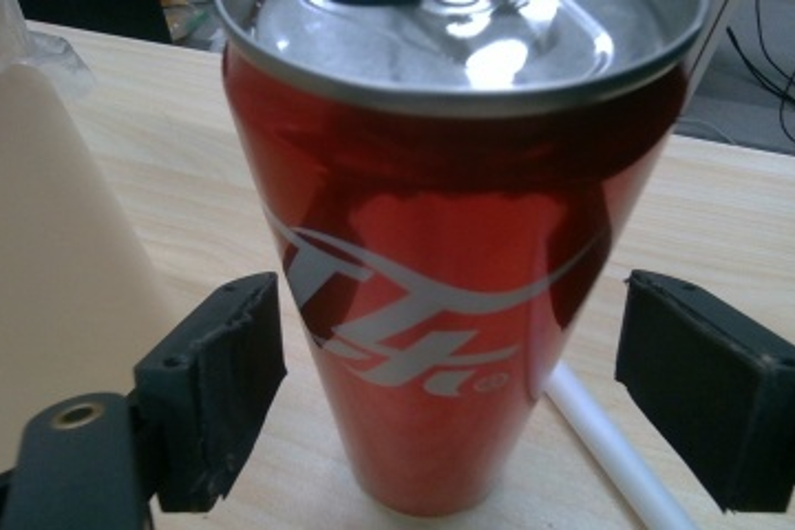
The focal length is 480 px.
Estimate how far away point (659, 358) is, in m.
0.083
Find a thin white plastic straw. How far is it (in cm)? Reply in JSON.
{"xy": [645, 491], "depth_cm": 14.8}
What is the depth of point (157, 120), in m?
0.290
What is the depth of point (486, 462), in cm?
11.2
